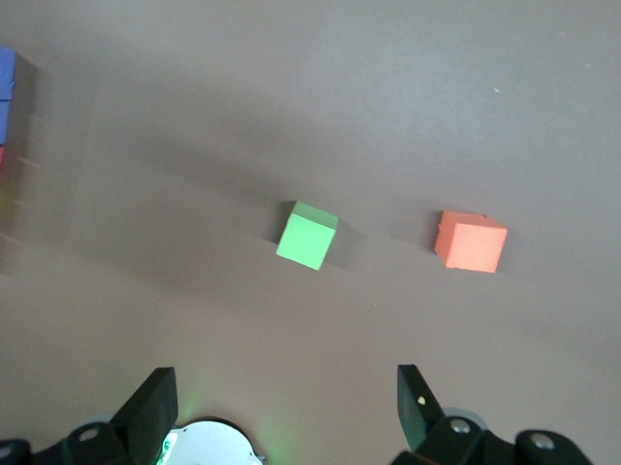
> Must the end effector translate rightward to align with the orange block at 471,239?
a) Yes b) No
a)
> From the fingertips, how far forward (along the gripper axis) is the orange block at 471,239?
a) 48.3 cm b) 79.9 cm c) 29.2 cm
c)
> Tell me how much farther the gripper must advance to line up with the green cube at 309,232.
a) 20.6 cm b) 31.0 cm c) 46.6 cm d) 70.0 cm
b)
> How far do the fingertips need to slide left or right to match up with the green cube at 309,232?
0.9 cm to the right
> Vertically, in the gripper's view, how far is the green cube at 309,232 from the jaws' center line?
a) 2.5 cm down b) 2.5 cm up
b)
